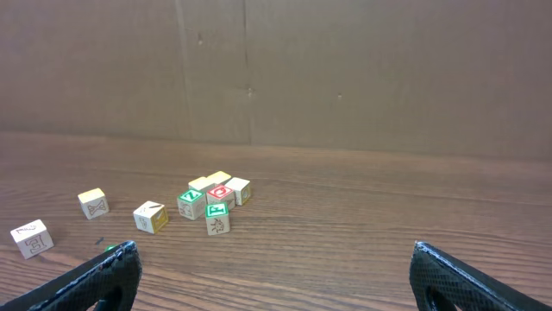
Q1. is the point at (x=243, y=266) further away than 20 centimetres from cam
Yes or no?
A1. Yes.

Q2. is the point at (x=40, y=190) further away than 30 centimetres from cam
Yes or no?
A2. Yes.

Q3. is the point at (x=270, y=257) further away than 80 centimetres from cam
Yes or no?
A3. No.

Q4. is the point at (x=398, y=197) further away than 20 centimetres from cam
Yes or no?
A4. Yes.

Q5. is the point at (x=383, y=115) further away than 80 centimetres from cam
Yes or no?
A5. No.

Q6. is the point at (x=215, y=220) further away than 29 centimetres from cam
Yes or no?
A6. Yes.

